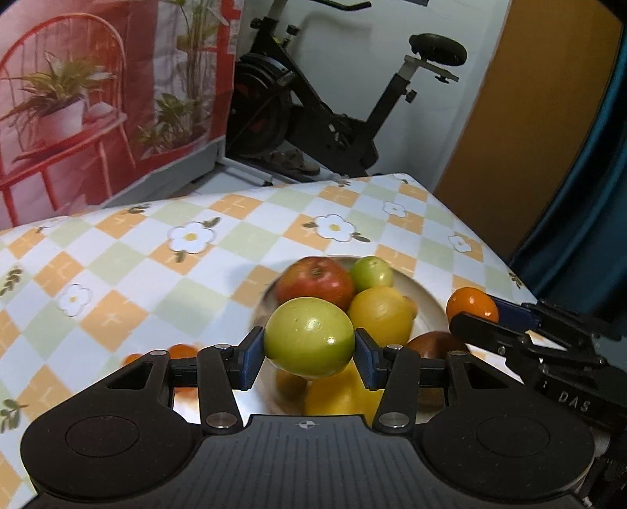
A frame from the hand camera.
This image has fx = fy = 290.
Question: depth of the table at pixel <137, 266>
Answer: 0.280 m

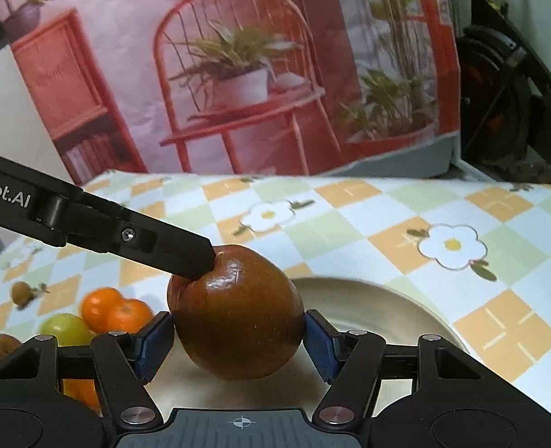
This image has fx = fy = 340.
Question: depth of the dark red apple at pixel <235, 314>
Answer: 0.118 m

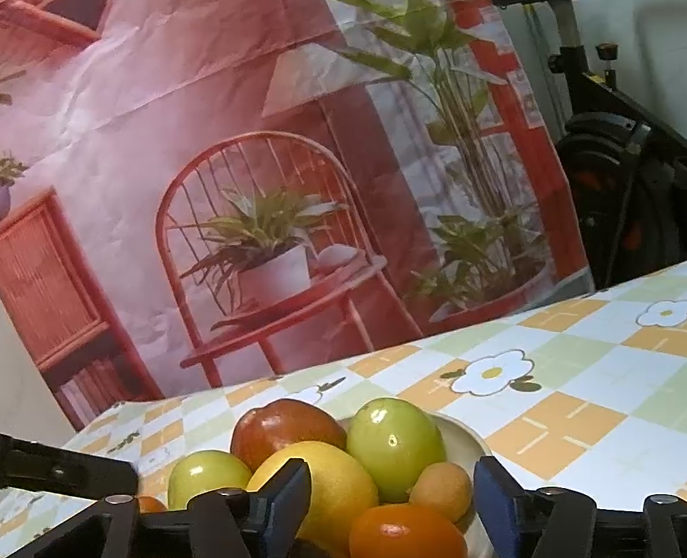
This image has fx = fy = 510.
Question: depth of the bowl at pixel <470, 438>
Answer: 0.209 m

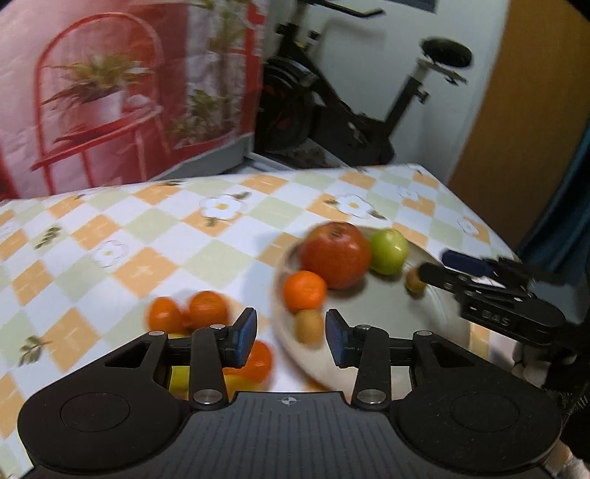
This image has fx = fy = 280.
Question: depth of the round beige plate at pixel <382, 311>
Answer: 0.254 m

